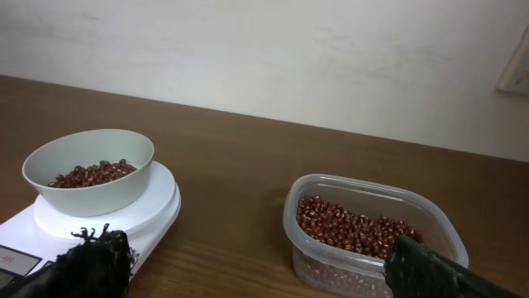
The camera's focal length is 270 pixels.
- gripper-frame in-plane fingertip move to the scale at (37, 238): 22.1 cm to the left, 11.7 cm down.
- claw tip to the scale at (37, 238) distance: 28.0 cm.
